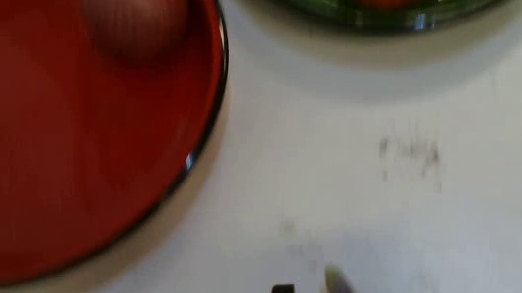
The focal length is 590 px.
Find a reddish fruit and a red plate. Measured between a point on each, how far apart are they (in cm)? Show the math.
Reddish fruit: pixel (134, 0), depth ~ 33.0 cm
Red plate: pixel (102, 135), depth ~ 35.8 cm
Offset across the image ~ 7.7 cm
Depth offset = 35.8 - 33.0 = 2.8 cm
Straight-line distance = sqrt(offset across the image**2 + depth offset**2) = sqrt(7.7**2 + 2.8**2) = 8.2 cm
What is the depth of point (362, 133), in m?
0.346
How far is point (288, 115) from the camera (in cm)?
35.4
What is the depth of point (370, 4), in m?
0.371
